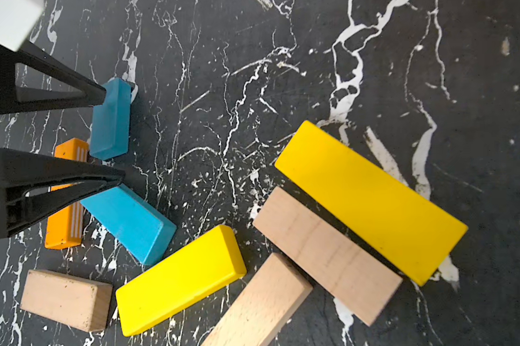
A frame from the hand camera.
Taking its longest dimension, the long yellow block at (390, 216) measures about 90 millimetres.
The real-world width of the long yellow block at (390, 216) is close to 29 millimetres.
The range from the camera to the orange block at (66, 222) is 255 millimetres.
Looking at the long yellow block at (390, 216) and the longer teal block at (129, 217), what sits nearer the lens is the long yellow block.
